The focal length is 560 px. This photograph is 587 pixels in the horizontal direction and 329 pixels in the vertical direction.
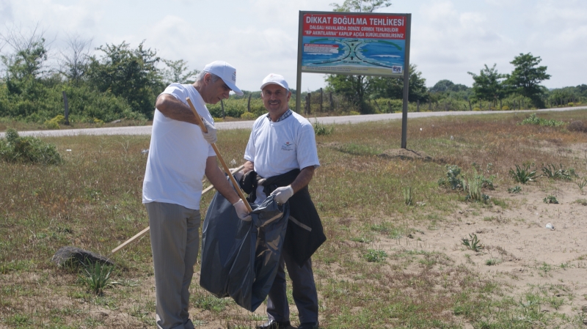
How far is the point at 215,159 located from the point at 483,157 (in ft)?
33.6

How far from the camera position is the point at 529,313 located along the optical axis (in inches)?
175

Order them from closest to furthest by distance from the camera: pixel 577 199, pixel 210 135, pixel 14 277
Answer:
pixel 210 135, pixel 14 277, pixel 577 199

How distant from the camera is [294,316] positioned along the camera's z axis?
4.59 metres

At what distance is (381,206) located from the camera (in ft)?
26.8

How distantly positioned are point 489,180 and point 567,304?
17.2 ft

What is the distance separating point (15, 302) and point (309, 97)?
1283 inches

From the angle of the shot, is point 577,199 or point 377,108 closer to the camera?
point 577,199

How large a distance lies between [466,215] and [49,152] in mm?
7449

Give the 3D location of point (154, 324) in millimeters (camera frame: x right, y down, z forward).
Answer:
(-1036, 1198, 4148)

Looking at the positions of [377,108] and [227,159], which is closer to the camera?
[227,159]

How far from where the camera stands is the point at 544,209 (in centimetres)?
845

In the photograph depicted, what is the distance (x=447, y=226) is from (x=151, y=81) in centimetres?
3243

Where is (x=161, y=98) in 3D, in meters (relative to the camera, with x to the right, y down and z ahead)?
(-0.85, -0.42, 3.55)

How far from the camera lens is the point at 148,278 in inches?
204

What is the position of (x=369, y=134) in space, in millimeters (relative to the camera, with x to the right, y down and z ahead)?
(2426, -961, 17781)

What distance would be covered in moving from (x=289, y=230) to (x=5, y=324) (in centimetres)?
209

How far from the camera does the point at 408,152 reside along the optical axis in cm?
1299

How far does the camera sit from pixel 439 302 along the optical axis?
187 inches

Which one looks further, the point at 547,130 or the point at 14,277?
the point at 547,130

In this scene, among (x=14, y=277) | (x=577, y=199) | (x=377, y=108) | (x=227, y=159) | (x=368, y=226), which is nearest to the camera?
(x=14, y=277)

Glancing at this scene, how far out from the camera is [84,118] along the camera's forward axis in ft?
94.5

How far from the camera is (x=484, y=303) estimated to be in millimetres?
4711
